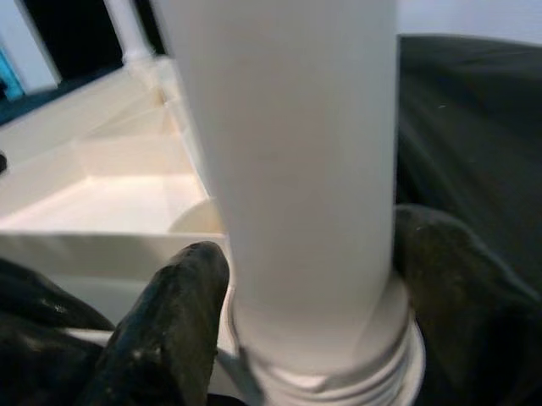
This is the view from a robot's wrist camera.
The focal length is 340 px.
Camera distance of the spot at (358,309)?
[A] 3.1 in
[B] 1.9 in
[A]
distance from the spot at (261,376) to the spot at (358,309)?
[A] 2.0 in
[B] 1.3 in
[B]
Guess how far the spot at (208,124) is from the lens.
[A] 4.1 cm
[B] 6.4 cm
[B]
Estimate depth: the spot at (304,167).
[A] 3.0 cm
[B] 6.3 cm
[B]
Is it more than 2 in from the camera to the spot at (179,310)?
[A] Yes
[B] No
[A]
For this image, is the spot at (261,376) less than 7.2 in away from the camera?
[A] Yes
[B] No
[A]
